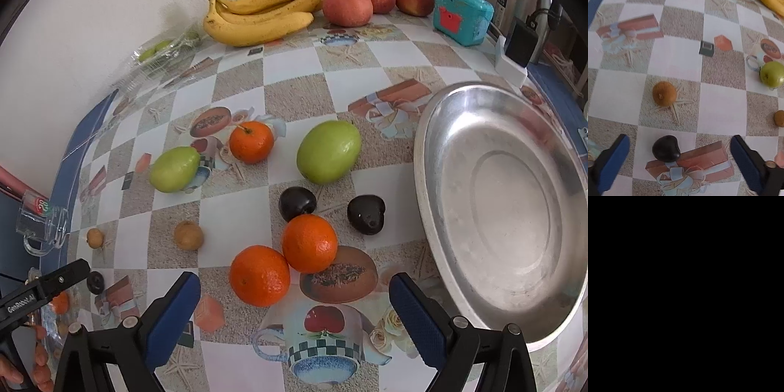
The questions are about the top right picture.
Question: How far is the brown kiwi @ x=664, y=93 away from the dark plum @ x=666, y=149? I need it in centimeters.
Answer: 5.4

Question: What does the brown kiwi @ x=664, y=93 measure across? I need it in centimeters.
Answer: 2.5

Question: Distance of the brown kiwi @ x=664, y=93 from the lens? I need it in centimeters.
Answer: 13.6

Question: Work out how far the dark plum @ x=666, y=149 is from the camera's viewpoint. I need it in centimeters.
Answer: 12.4

